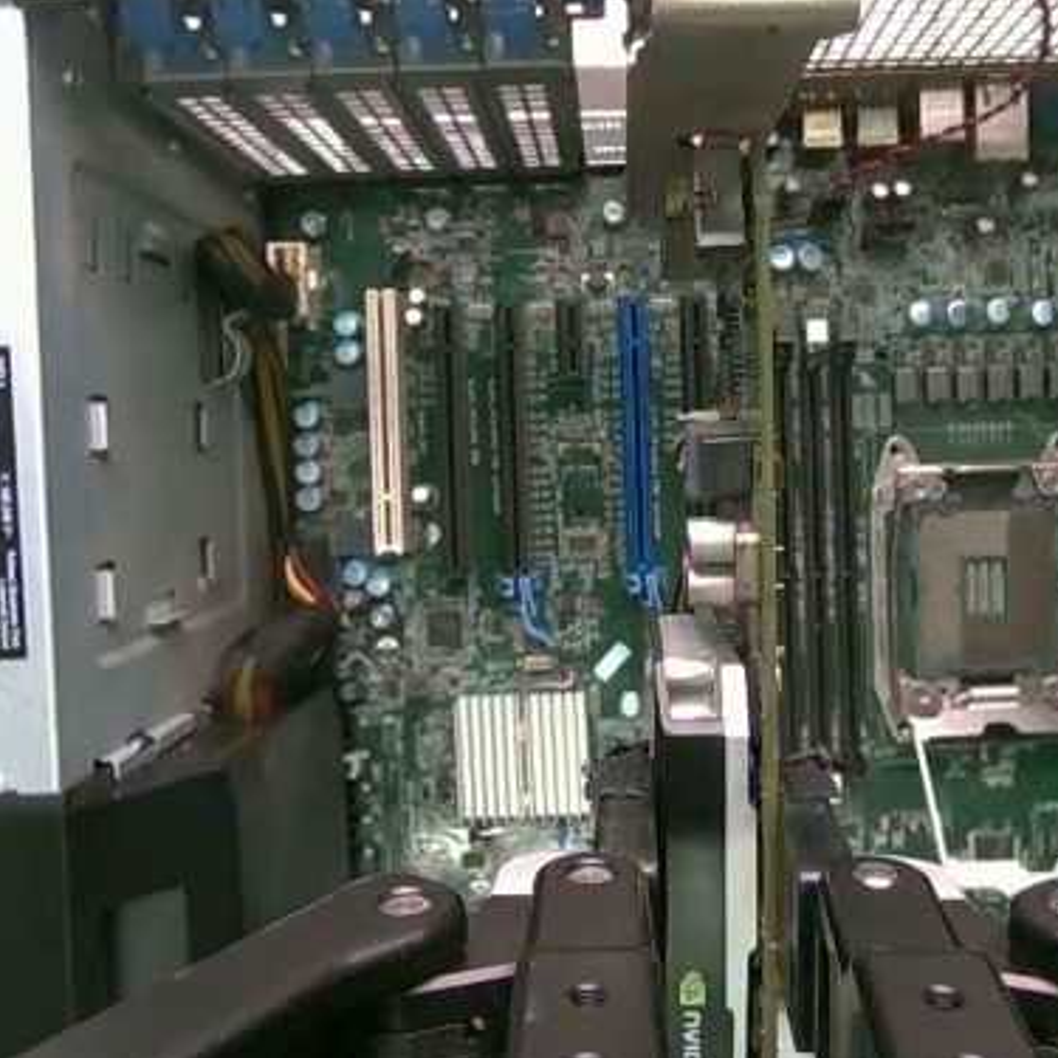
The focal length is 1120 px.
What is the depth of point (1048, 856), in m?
0.38
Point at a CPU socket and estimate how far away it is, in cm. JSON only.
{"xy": [983, 591], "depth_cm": 37.3}
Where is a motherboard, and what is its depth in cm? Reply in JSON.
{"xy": [1002, 308], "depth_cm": 36.9}
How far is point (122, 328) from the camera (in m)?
0.27
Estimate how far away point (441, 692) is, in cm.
37.1
